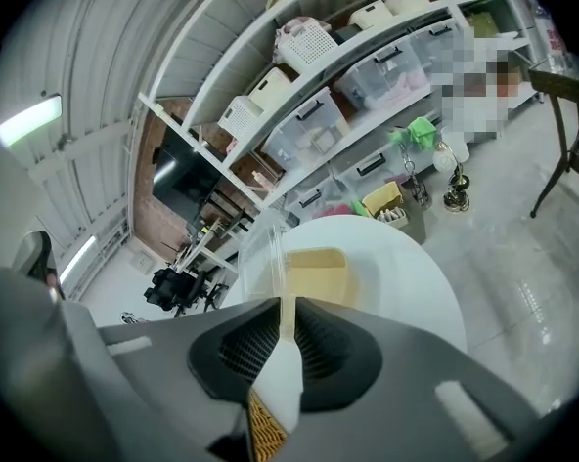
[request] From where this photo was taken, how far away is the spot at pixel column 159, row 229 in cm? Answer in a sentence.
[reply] The camera is separated from the spot at pixel column 159, row 229 by 265 centimetres.
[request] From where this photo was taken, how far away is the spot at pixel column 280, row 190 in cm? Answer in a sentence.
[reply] The camera is separated from the spot at pixel column 280, row 190 by 104 centimetres.
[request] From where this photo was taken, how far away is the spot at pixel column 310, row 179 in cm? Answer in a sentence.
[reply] The camera is separated from the spot at pixel column 310, row 179 by 119 centimetres.
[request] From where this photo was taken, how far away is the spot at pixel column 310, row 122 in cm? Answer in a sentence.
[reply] The camera is separated from the spot at pixel column 310, row 122 by 67 centimetres.
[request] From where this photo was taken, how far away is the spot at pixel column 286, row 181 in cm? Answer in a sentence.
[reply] The camera is separated from the spot at pixel column 286, row 181 by 105 centimetres.
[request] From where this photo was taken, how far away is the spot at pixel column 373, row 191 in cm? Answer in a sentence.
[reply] The camera is separated from the spot at pixel column 373, row 191 by 92 centimetres.
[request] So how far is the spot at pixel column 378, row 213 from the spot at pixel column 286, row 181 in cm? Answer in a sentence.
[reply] The direct distance between the spot at pixel column 378, row 213 and the spot at pixel column 286, row 181 works out to 68 centimetres.
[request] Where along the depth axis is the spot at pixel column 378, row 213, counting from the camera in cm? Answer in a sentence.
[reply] The spot at pixel column 378, row 213 is at a depth of 91 centimetres.
